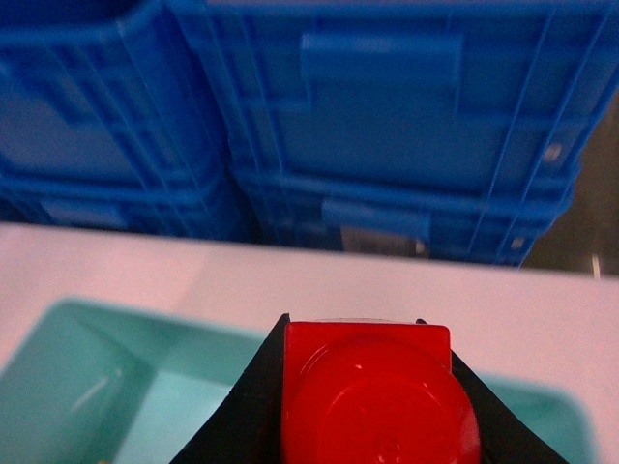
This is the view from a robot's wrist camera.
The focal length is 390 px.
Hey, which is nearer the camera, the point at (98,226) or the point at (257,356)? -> The point at (257,356)
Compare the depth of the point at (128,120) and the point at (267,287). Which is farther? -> The point at (267,287)
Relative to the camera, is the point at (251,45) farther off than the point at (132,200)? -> No
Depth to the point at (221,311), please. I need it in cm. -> Around 35.3 centimetres
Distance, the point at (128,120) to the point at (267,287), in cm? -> Around 18.5 centimetres
